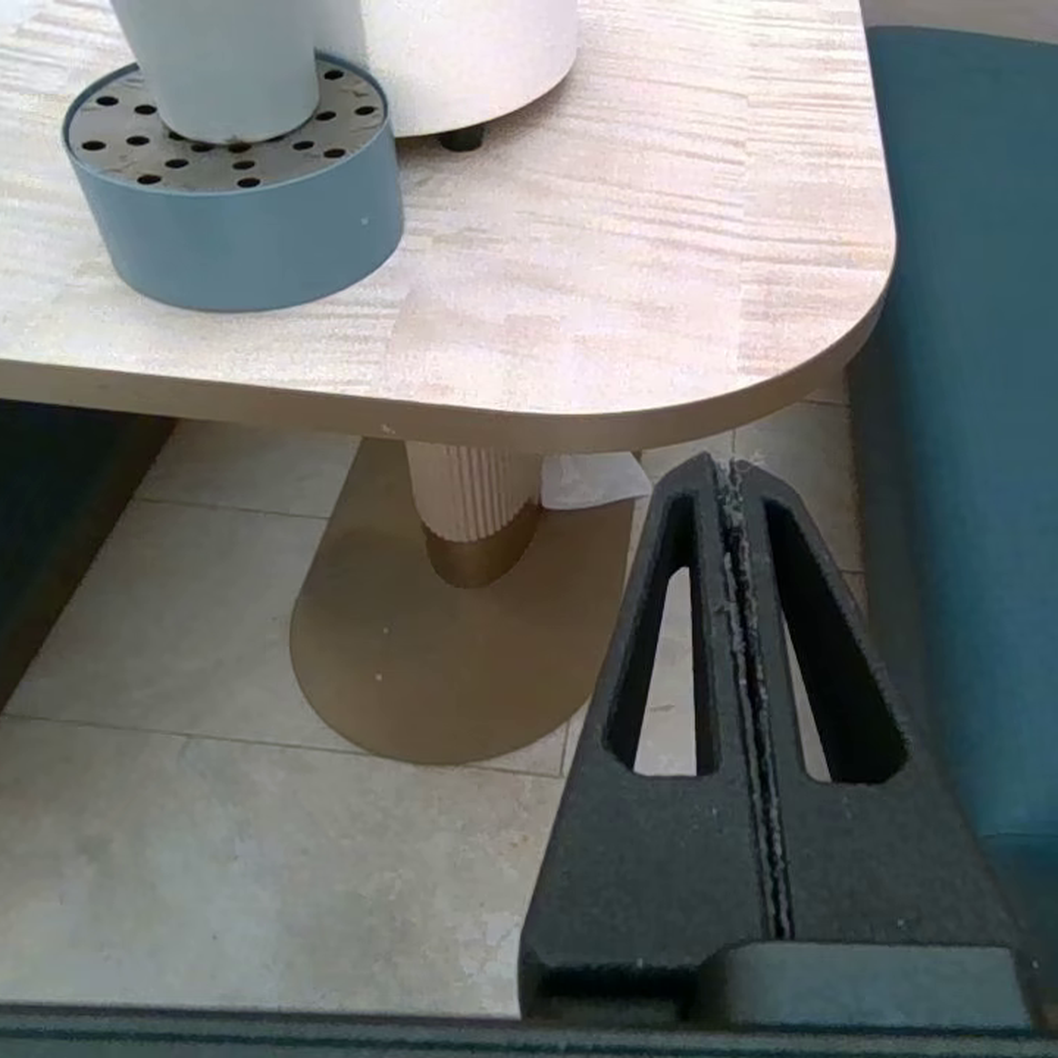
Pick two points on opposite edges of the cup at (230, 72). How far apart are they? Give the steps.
Physical size ~ 6.0 cm
Edge pixels: (141, 72), (316, 72)
Apparent size = 316 - 141 = 175 px
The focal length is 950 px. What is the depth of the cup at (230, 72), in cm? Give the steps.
Distance = focal length * physical size / apparent size = 950 * 6.0 / 175 = 32.6 cm
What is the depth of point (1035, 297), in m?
0.920
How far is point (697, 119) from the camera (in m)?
0.489
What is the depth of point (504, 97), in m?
0.436
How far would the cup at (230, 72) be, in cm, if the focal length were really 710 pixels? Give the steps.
Distance = focal length * physical size / apparent size = 710 * 6.0 / 175 = 24.3 cm
